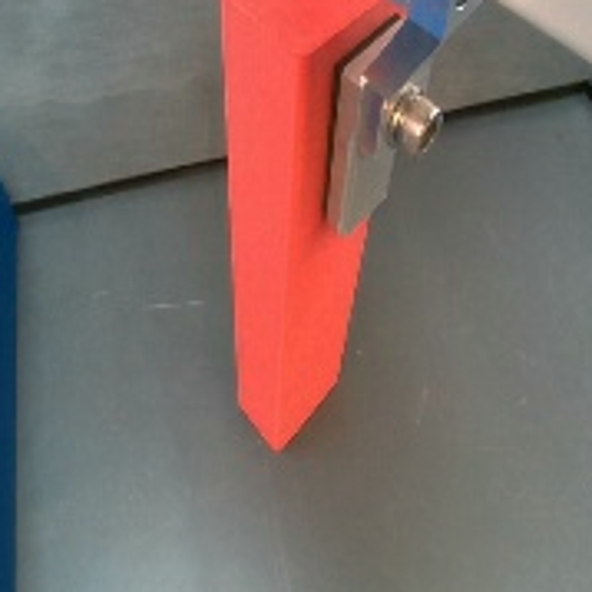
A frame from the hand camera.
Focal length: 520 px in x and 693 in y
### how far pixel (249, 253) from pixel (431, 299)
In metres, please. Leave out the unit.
0.132

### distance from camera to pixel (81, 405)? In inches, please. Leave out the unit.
9.0

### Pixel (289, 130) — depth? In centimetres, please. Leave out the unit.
12.2

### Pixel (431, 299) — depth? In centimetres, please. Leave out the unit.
26.2

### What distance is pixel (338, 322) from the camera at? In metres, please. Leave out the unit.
0.197

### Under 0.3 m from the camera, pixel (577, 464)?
Yes.

